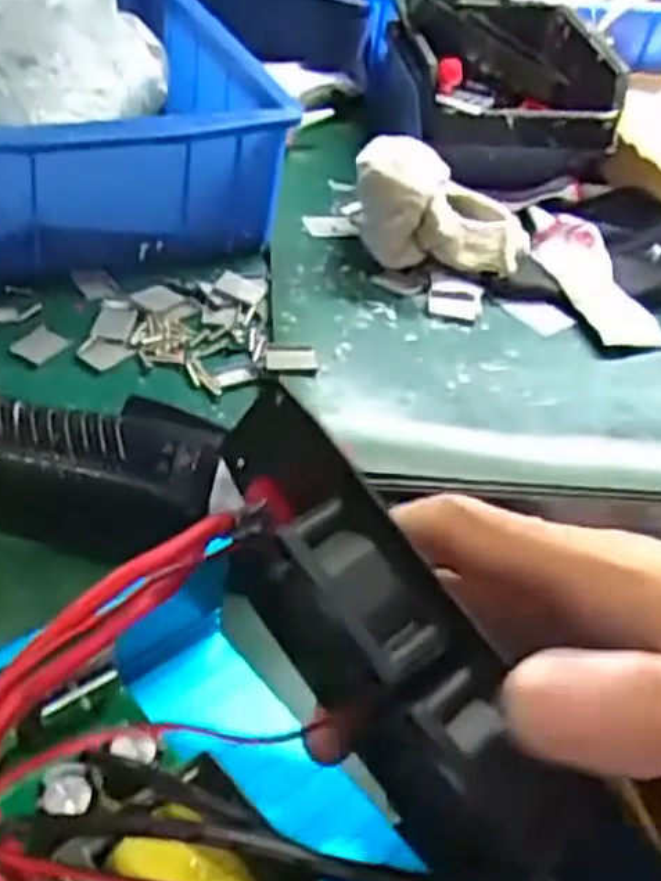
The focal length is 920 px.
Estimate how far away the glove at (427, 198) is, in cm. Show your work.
Opposite edges: (358, 234), (527, 234)
Actual size ≈ 9.1 cm
Size in pixels = 527 - 358 = 169 px
Depth = focal length · actual size / size in pixels = 920 · 9.1 / 169 = 49.5 cm
